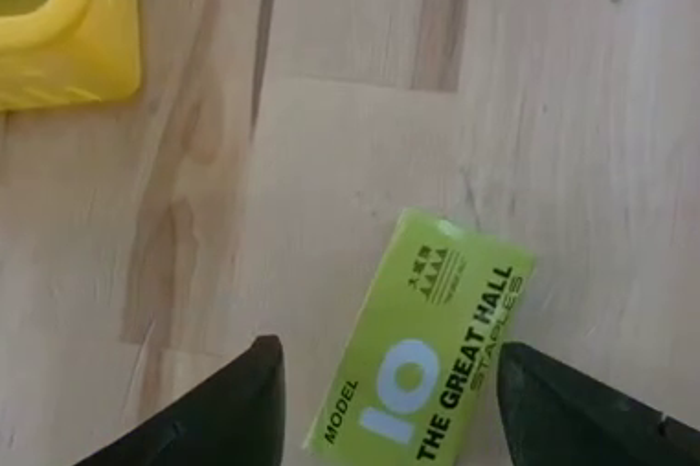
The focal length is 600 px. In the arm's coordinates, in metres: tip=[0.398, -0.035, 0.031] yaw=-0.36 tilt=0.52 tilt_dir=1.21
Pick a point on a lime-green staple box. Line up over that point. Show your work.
Lime-green staple box: pixel (421, 377)
Going straight down, the gripper lands at: (389, 366)
Offset right in the image ≈ 0.006 m
Offset up in the image ≈ -0.002 m
Image right, in the arm's axes = (cos(yaw), sin(yaw)) = (cos(-0.36), sin(-0.36)) = (0.936, -0.352)
Image up, in the arm's axes = (-sin(yaw), cos(yaw)) = (0.352, 0.936)
Move = offset right × image right + offset up × image up = 0.006 × (0.936, -0.352) + (-0.002) × (0.352, 0.936) = (0.005, -0.004) m
Goal = tip + move = (0.398, -0.035) + (0.005, -0.004) = (0.403, -0.039) m
Distance to move = √(0.005² + (-0.004)²) = 0.006 m
Lined up before moving (within 0.02 m)? 0.006 < 0.02, so yes
